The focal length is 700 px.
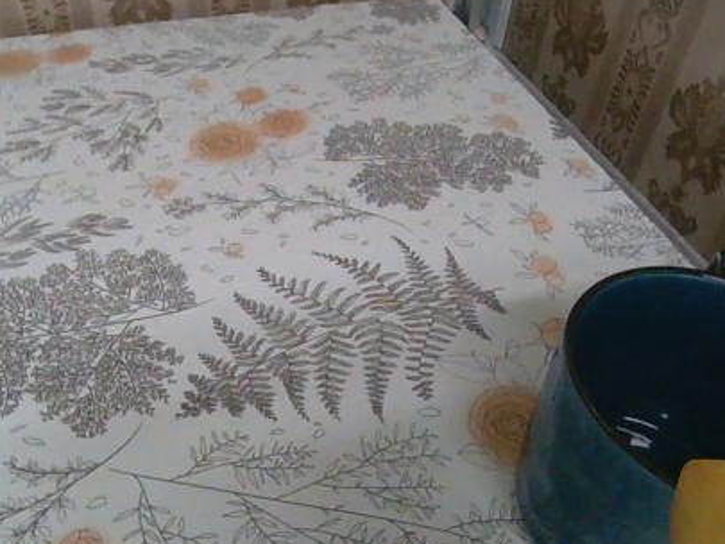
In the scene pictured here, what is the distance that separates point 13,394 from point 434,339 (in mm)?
182

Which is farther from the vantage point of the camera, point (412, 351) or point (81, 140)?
point (81, 140)

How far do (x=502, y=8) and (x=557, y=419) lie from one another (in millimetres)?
468

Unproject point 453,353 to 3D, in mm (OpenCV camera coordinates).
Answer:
(40, 36, 317)

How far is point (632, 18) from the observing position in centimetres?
45.9

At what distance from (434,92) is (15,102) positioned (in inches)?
10.87

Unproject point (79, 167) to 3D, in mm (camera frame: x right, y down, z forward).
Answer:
(-163, -60, 390)

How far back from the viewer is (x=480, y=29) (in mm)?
609

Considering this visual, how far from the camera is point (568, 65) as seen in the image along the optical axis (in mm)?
535

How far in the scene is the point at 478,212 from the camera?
1.273ft

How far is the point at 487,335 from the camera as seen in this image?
0.326 meters

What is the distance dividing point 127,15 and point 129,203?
0.234 meters

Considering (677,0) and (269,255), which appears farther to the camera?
(677,0)

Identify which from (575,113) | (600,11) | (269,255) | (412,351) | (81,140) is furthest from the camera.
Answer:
(575,113)

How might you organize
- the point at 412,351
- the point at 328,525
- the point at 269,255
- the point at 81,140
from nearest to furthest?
the point at 328,525, the point at 412,351, the point at 269,255, the point at 81,140

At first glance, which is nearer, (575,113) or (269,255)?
(269,255)

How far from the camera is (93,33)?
503mm

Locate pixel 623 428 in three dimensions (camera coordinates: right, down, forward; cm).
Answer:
(9.9, 5.9, 27.6)

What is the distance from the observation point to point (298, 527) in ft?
0.835

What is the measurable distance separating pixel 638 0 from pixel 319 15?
0.234 meters

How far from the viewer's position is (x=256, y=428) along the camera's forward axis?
0.281 meters

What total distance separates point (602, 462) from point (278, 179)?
25.1cm

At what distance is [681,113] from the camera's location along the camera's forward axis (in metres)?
0.437
